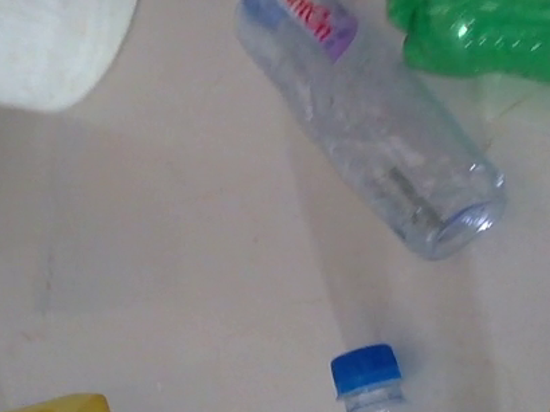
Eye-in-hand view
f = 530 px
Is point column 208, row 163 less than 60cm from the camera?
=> Yes.
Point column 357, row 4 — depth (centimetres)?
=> Roughly 28.5cm.
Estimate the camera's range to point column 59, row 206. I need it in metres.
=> Estimated at 0.462m.
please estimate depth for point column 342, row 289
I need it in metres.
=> Somewhere near 0.273m.
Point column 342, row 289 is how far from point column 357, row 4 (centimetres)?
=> Approximately 15.2cm.
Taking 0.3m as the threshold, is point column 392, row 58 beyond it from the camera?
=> No.
